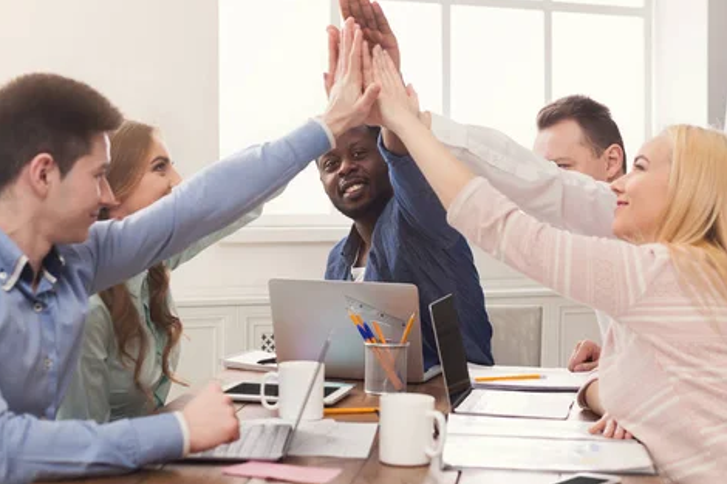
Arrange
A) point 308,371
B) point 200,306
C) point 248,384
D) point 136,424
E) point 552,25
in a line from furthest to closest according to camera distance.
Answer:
point 552,25, point 200,306, point 248,384, point 308,371, point 136,424

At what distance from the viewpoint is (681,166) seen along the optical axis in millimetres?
1679

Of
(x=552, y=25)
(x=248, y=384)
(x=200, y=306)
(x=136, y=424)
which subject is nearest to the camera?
(x=136, y=424)

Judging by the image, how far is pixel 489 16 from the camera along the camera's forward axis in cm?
496

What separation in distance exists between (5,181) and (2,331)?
0.24 metres

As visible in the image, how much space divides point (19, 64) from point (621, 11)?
9.73 ft

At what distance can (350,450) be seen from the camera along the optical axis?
5.11ft

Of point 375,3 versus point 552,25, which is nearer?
point 375,3

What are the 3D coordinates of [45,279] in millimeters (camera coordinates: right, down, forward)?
(-496, 58, 1573)

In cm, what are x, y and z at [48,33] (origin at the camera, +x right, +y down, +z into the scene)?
(-129, -86, 411)

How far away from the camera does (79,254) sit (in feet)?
5.63

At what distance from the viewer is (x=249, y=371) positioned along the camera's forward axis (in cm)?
243

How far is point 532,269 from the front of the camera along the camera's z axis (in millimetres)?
1675

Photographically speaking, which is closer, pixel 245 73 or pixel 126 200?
pixel 126 200

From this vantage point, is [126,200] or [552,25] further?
[552,25]

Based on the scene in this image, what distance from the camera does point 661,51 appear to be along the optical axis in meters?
5.16

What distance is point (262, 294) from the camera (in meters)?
4.38

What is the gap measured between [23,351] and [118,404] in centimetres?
77

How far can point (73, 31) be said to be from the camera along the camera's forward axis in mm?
4132

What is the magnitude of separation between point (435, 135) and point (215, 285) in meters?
2.40

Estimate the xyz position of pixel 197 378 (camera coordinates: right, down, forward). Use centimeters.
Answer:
(-71, 58, 431)

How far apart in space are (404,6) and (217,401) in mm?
3668

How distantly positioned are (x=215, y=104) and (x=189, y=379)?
1.18 m
